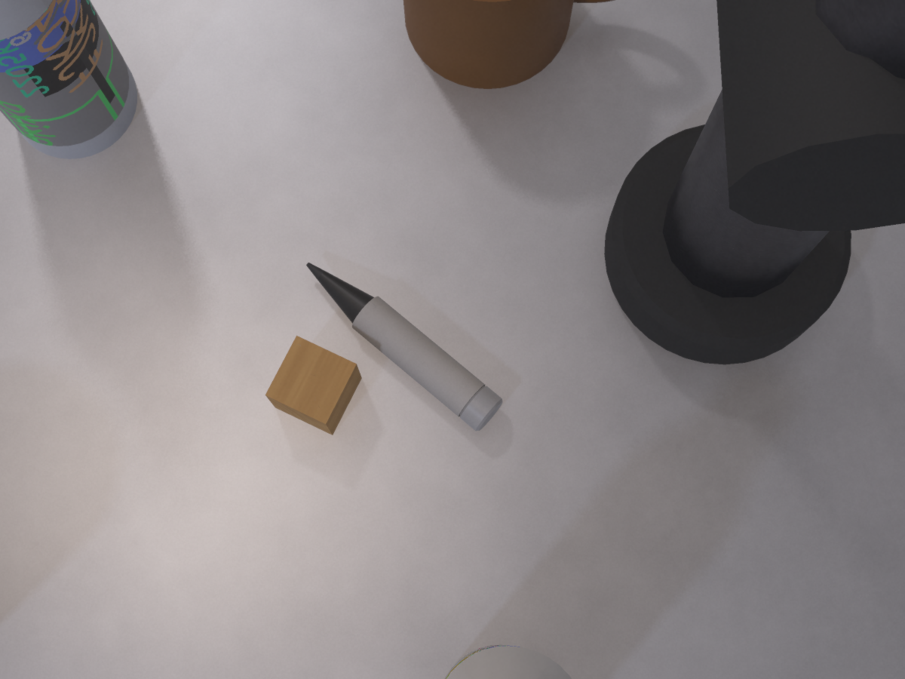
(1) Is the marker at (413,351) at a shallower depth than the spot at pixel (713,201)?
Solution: no
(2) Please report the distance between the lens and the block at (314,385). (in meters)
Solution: 0.502
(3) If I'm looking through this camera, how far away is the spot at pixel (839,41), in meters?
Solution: 0.319
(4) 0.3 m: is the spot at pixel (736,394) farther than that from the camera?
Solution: yes
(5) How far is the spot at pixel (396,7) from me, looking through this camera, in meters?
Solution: 0.575
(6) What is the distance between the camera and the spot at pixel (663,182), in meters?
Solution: 0.516
